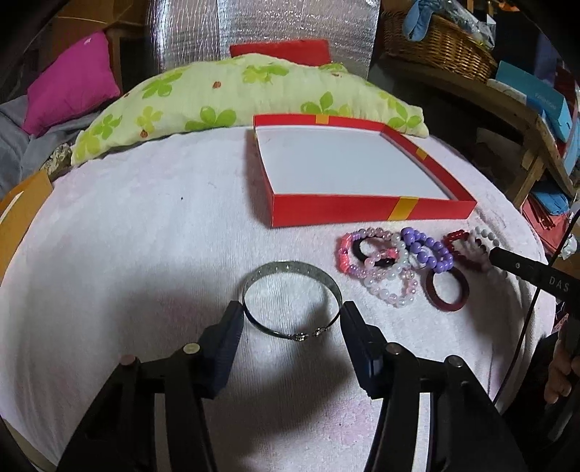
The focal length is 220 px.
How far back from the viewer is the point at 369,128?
37.9 centimetres

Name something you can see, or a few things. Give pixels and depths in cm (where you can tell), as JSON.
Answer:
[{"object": "orange box", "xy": [18, 214]}, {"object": "silver foil panel", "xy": [261, 37]}, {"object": "pale pink bead bracelet", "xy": [392, 287]}, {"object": "silver bangle", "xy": [290, 301]}, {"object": "maroon ring bangle", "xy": [446, 291]}, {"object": "red tray", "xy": [363, 211], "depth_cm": 18.5}]

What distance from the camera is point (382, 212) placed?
0.190 m

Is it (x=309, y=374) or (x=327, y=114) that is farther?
(x=327, y=114)

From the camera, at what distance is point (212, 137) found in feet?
1.101

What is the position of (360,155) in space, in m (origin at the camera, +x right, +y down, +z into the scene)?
(0.103, -0.136, 0.294)

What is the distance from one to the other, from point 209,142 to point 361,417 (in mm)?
388

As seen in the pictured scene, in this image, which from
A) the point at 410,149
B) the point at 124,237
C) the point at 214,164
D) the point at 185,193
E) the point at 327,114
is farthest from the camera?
the point at 327,114

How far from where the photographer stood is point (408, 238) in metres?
0.159

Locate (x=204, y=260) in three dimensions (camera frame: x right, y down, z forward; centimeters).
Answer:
(-6.5, 0.8, 16.2)

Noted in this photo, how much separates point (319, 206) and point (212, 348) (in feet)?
0.437

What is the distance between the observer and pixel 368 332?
87 mm

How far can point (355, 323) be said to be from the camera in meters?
0.095

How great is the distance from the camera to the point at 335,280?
15.7 centimetres

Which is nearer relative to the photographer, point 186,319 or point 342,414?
point 342,414

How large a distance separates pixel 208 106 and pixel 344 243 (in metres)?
0.368

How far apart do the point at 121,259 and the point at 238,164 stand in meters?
0.179

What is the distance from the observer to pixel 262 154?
267 millimetres
